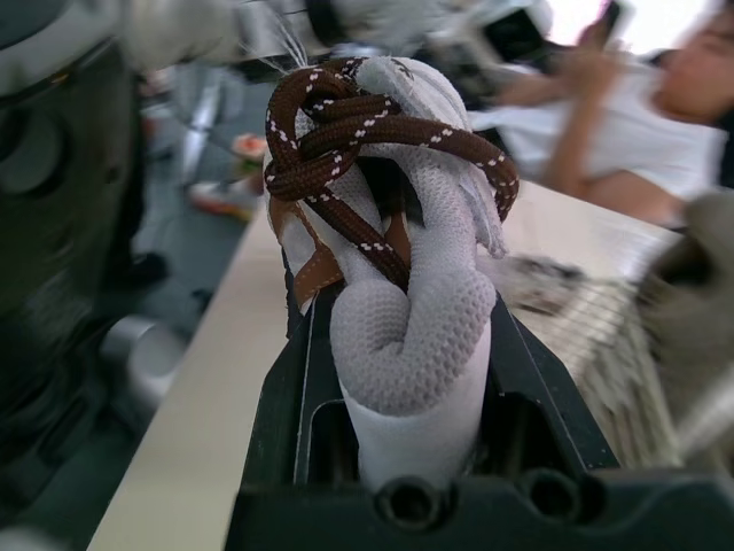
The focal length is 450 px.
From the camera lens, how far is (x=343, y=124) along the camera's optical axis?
0.072 meters

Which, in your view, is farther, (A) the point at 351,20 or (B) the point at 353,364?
(A) the point at 351,20

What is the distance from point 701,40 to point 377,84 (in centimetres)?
108.8

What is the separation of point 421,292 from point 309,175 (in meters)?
0.026

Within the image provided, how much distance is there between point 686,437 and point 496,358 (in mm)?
265

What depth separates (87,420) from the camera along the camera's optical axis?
42.7 cm

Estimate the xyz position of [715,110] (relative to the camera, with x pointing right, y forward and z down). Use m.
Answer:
(0.691, 0.864, -0.325)

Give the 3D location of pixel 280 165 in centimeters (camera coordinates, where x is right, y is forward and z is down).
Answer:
(-1.4, 7.3, -1.8)

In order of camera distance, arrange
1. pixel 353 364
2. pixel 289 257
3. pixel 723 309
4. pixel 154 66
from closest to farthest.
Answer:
pixel 353 364 < pixel 289 257 < pixel 723 309 < pixel 154 66

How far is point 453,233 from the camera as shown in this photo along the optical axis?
0.067 m

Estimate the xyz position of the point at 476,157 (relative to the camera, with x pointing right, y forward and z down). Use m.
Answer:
(0.018, 0.072, -0.019)

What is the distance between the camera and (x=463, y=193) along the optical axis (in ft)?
0.240

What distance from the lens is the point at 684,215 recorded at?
0.838 feet

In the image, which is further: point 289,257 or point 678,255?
point 678,255

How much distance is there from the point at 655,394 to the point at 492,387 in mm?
286

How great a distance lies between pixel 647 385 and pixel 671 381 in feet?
0.054

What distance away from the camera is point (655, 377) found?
0.284 meters

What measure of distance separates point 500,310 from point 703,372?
267 mm

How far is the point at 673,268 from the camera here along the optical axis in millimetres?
289

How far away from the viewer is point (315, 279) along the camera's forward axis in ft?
0.264

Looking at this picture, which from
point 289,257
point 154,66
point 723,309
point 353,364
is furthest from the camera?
point 154,66

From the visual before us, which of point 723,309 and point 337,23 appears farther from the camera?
point 337,23

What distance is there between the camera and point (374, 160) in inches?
3.15
